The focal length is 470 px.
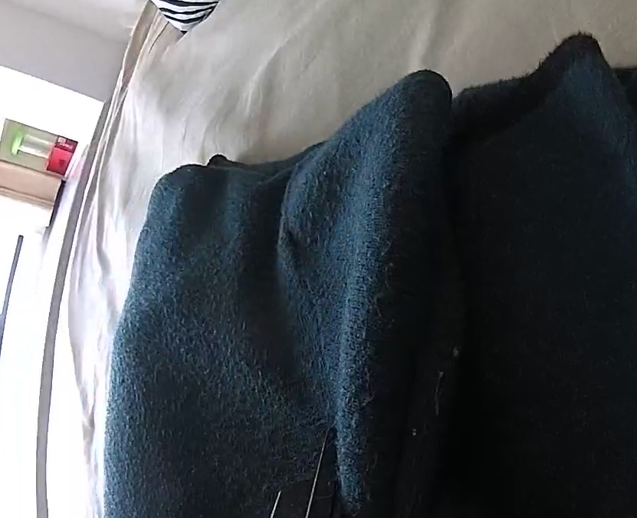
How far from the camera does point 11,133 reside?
195.3cm

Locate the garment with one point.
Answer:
(314, 304)

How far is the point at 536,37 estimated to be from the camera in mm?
146

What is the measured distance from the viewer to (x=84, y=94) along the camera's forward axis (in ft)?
5.765

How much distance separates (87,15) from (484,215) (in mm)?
2257

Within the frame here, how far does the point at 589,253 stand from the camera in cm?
11.0

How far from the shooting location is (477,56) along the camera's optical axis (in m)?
0.166

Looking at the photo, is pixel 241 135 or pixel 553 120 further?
pixel 241 135

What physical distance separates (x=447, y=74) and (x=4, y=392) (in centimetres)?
242.8

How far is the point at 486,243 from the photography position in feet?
0.414

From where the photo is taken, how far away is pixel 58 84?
5.531 ft

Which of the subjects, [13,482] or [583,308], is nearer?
[583,308]

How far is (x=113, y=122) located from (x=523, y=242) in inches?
35.55

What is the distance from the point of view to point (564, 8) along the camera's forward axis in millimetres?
139

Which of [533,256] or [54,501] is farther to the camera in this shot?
[54,501]

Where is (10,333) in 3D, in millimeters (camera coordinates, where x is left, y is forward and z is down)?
(1564, 2008, 307)

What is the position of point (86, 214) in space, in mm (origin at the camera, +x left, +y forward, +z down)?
(410, 767, -88)

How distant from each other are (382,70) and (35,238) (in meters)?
2.566
